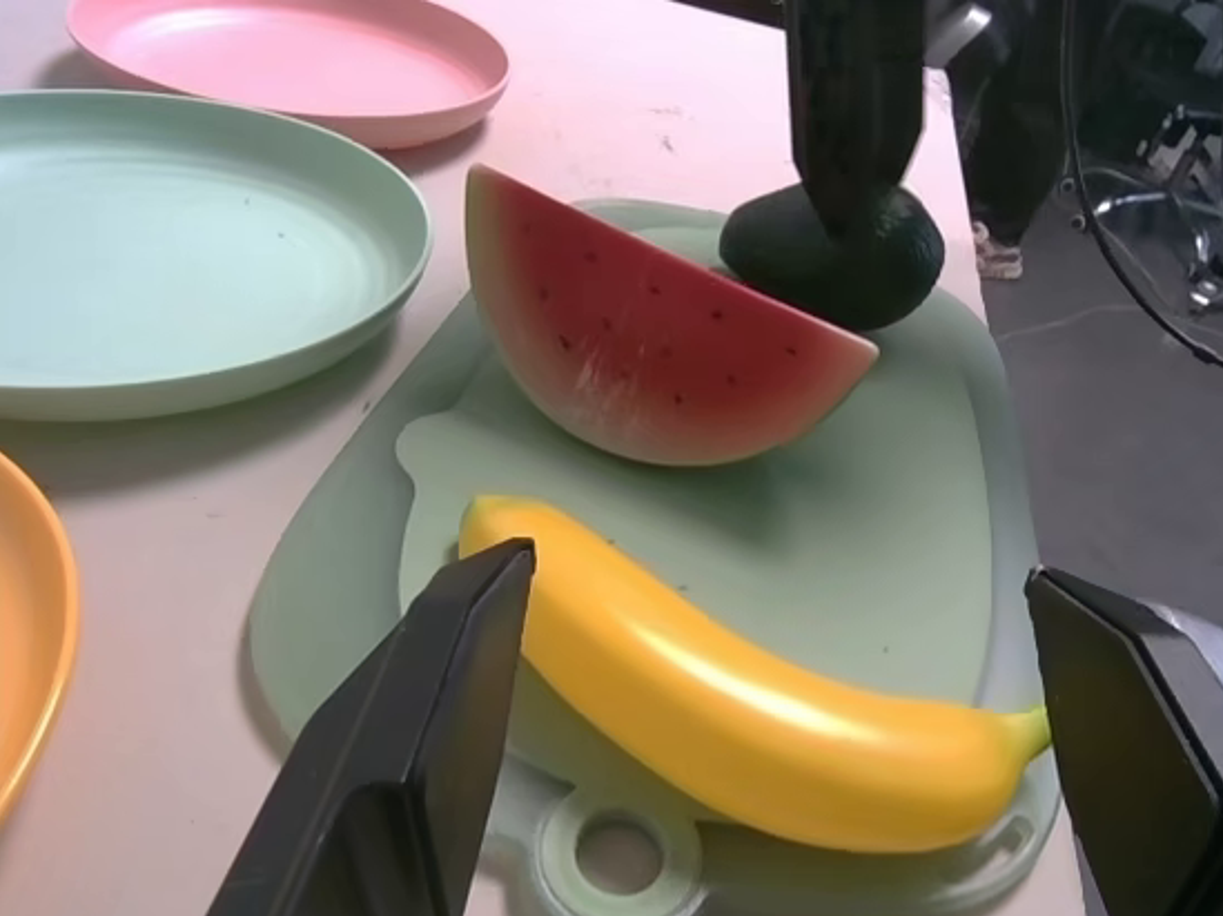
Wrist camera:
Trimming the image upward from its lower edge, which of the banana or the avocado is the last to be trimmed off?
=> The avocado
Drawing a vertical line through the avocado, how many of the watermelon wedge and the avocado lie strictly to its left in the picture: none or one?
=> One
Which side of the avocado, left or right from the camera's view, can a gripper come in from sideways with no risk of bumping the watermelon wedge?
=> Right
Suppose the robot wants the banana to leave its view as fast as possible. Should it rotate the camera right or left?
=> Left
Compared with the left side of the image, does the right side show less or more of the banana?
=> More
